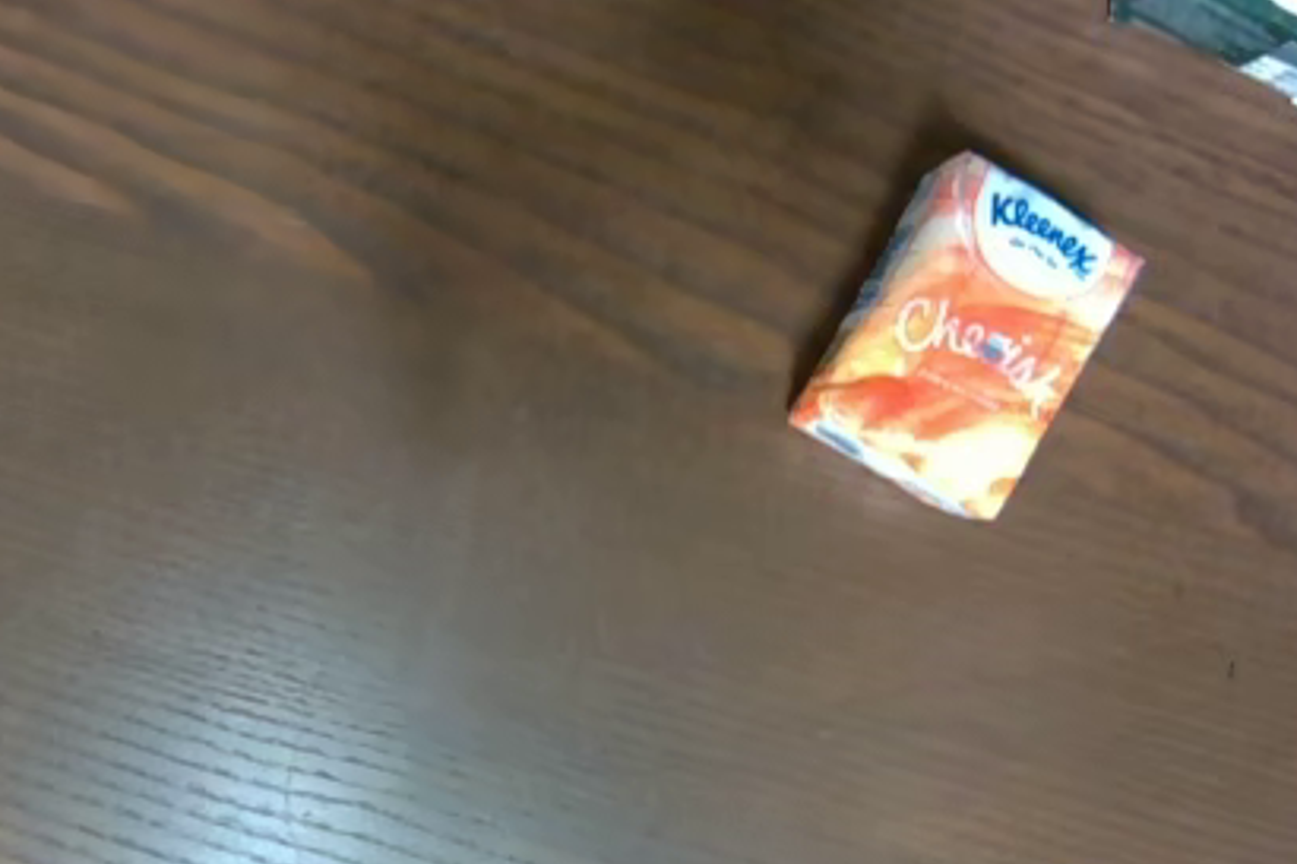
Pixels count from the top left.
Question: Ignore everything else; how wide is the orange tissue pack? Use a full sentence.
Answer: Edge to edge, the orange tissue pack spans 5.4 centimetres.

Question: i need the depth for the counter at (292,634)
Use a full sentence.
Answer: The image puts the counter at a depth of 26.6 centimetres.

